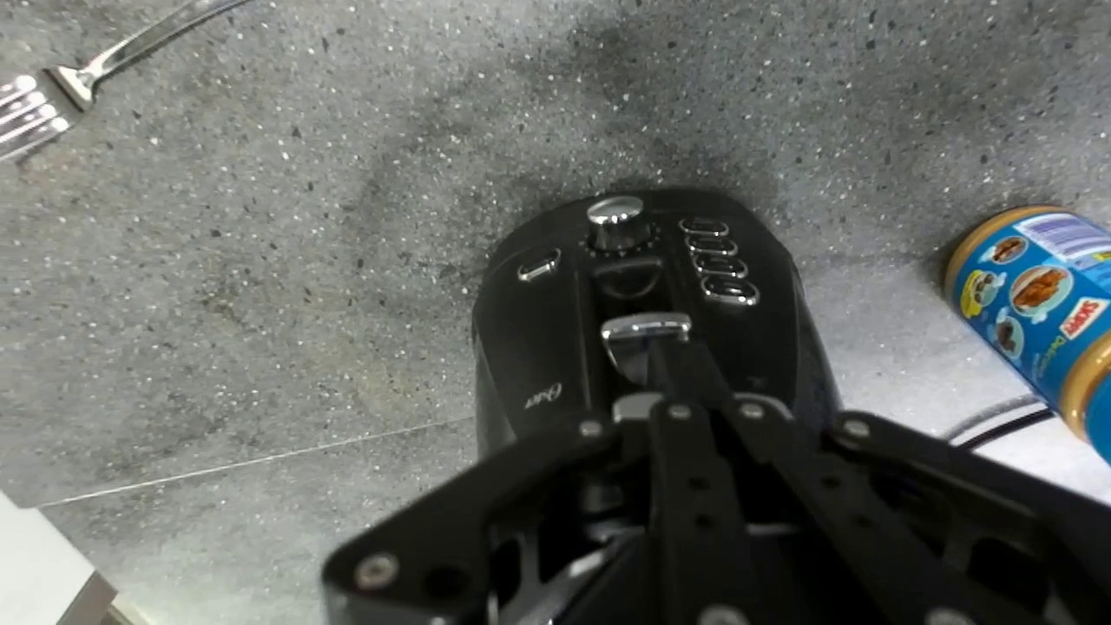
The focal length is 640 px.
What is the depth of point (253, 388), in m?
0.378
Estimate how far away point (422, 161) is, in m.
0.307
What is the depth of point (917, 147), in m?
0.312
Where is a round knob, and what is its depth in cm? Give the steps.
Pixel: (619, 225)
Endpoints: (590, 229), (646, 219)
Apparent size = √((646 - 590)² + (229 - 219)²) = 57 px
Physical size ≈ 2.2 cm
Distance from the camera = focal length · physical size / apparent size = 640 · 2.2 / 57 = 24.7 cm
